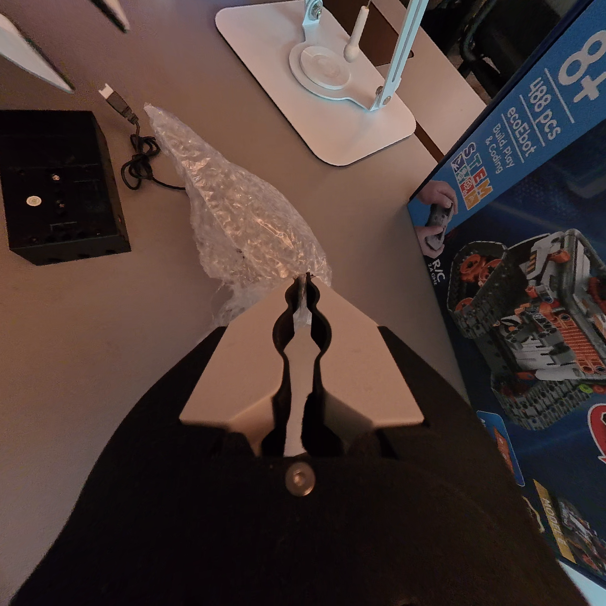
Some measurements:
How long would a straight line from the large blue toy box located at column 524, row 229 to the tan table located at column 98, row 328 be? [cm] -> about 29.6 centimeters
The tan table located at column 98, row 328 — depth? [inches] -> about 6.8 inches
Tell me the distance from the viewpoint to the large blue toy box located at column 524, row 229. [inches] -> about 6.8 inches
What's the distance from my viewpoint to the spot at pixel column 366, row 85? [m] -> about 0.314 meters
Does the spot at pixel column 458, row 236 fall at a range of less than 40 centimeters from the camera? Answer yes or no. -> yes
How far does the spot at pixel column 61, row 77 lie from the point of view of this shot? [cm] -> about 13.4 centimeters
